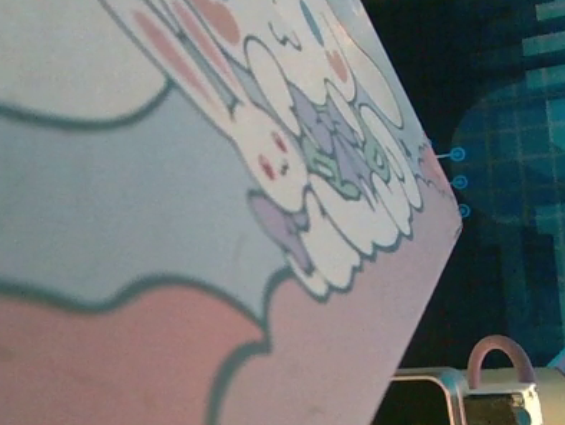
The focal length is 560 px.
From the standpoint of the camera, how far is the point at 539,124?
0.709m

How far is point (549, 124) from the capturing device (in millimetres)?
705

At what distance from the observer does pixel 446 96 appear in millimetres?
751

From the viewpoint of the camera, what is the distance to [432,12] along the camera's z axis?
78.0 centimetres

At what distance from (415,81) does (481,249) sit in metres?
0.238

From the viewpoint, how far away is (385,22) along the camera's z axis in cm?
79.9

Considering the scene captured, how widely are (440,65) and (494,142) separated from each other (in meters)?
0.126

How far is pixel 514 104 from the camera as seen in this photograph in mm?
723

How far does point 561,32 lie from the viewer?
72.3cm

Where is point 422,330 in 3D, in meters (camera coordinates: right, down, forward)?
(0.171, 0.147, 0.698)

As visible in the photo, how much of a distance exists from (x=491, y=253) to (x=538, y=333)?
0.347ft

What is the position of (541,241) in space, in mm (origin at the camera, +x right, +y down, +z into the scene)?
(302, 36, 679)

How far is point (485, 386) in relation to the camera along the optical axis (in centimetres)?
19.6

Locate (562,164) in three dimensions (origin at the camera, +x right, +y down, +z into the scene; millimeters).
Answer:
(329, -55, 691)

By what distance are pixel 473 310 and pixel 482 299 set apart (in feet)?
0.056

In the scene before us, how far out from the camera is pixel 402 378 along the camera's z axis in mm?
194
